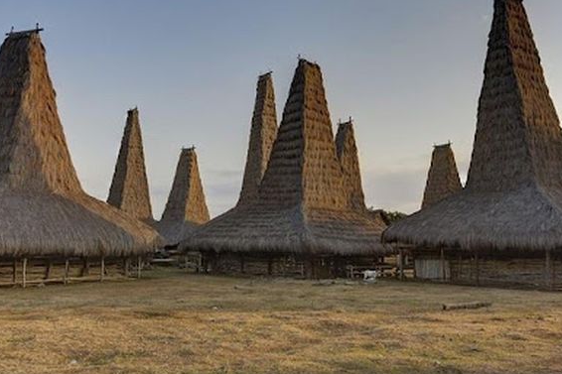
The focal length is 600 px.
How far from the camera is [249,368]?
7.15 meters

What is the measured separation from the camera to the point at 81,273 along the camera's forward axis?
23.3m

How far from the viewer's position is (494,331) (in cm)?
999

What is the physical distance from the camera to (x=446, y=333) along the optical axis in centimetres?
977

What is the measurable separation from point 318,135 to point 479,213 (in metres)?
9.33

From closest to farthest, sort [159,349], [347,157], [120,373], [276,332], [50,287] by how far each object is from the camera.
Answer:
[120,373] → [159,349] → [276,332] → [50,287] → [347,157]

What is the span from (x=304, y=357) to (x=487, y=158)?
18879mm

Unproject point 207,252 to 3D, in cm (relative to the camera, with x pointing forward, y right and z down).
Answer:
(2863, -351, 311)

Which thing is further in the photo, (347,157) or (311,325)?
(347,157)

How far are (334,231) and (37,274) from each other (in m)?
11.7

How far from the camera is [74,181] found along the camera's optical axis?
2580cm

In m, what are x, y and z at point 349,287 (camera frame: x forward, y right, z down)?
(20.04, 2.27, 3.33)

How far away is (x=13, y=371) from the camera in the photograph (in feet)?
22.7

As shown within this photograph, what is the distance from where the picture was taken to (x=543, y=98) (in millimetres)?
24935

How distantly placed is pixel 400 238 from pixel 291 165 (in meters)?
6.81

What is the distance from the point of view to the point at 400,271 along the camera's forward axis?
25.3m

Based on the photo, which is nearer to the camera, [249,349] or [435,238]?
[249,349]

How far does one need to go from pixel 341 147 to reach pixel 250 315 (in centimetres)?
3043

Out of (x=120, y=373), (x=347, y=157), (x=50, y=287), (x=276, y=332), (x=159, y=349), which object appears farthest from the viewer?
(x=347, y=157)

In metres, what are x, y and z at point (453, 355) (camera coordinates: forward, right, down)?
(7.98, 2.28, 2.23)

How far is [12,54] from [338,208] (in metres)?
15.7

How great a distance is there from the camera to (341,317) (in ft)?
38.2

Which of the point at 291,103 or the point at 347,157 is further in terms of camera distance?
the point at 347,157
